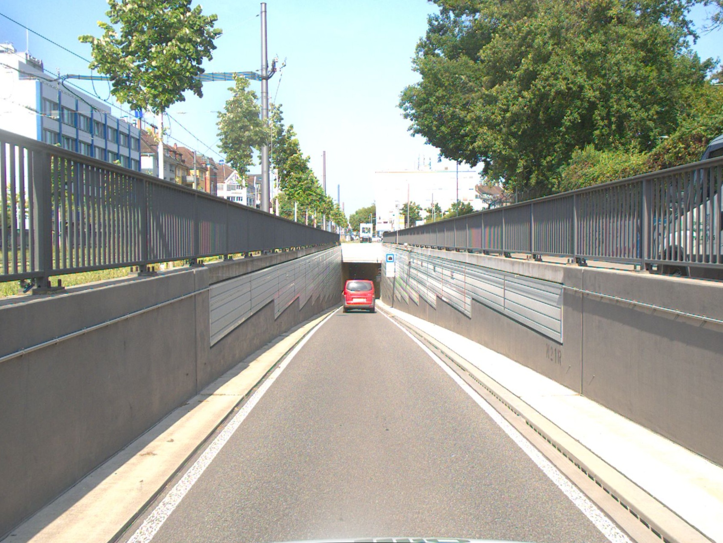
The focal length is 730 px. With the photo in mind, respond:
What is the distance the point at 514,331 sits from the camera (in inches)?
521

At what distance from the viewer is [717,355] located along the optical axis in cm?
580

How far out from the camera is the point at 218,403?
8478 millimetres

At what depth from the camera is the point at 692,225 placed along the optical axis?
6758mm

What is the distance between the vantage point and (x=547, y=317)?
10977mm

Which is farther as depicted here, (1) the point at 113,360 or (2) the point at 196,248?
(2) the point at 196,248

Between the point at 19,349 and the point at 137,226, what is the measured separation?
10.9 ft

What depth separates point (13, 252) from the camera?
4.69 m

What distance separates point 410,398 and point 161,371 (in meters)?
3.31

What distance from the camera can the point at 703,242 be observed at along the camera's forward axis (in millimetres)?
6523

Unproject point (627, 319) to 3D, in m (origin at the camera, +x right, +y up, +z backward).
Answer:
(2.83, -0.48, -7.71)

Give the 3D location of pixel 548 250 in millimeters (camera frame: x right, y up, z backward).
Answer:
(3047, 324, -11856)

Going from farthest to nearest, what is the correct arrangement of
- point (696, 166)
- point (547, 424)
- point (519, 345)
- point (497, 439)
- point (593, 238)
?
point (519, 345) → point (593, 238) → point (547, 424) → point (497, 439) → point (696, 166)

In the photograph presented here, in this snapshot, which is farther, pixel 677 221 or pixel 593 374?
pixel 593 374

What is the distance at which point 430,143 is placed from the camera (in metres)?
54.5

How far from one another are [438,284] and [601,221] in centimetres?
1603

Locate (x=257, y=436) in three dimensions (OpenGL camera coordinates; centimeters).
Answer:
(-100, -151, -707)

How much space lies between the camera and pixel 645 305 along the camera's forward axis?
7.19m

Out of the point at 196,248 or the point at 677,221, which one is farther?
the point at 196,248

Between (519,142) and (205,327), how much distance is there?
33173 millimetres

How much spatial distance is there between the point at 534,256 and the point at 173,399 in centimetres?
708

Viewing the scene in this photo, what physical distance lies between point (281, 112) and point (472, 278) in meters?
18.6

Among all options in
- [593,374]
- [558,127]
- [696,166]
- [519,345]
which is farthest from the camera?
[558,127]
